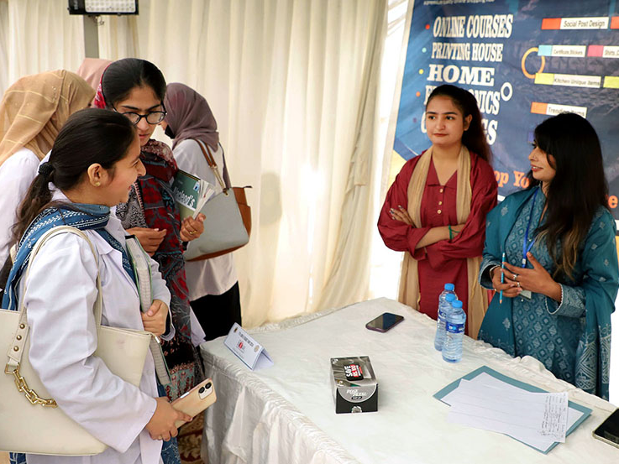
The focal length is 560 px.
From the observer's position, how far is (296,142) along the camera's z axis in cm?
365

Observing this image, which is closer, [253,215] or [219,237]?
[219,237]

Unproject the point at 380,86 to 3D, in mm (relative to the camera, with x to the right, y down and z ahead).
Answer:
(474, -983, 3793)

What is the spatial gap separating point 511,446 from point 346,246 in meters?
2.67

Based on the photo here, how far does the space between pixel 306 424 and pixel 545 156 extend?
4.06 ft

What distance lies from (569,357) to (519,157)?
1344 millimetres

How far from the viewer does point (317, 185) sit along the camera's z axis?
12.5 feet

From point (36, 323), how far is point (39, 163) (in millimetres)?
745

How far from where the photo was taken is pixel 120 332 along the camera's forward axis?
1209 millimetres

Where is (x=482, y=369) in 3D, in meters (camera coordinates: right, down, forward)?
(0.53, 0.42, 1.72)

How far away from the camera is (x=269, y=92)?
346 centimetres

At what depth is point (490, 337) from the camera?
217 centimetres

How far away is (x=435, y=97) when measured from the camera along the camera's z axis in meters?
2.39

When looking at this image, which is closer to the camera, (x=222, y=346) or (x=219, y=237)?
(x=222, y=346)

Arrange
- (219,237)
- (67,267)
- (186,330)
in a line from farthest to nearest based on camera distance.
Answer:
1. (219,237)
2. (186,330)
3. (67,267)

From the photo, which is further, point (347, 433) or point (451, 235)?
point (451, 235)

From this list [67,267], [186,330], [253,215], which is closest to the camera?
[67,267]

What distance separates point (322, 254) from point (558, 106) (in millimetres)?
1781

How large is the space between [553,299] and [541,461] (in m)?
0.76

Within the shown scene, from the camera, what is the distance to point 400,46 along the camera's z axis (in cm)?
365

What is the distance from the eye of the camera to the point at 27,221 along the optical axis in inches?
50.1

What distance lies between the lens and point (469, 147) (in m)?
2.50

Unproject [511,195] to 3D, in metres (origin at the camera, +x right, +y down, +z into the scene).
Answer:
(0.76, -0.14, 2.12)
